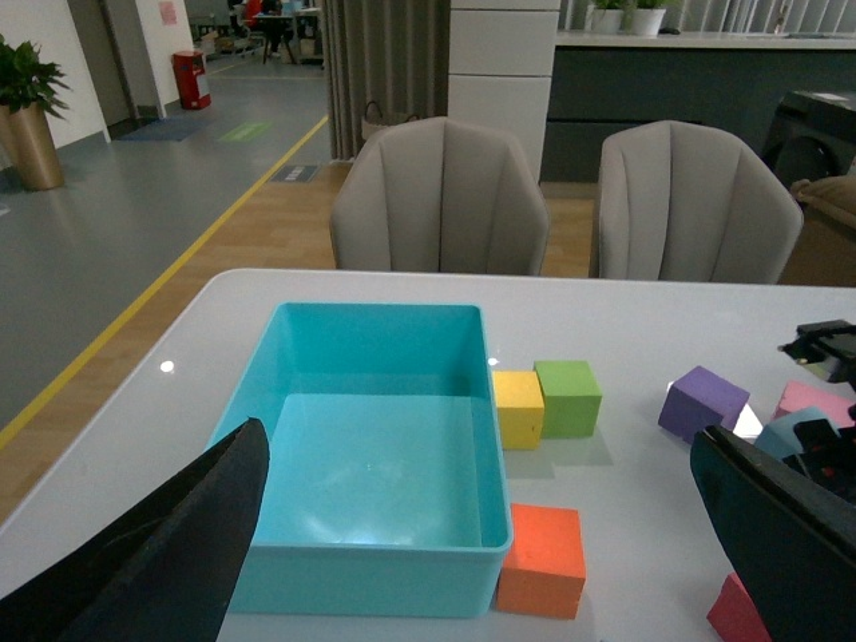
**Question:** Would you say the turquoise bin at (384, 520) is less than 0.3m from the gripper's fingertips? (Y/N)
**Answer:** N

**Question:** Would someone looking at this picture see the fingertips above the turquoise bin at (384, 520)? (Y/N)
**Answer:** Y

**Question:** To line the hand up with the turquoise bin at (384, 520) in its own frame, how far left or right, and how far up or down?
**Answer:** left 0.047m, down 0.325m

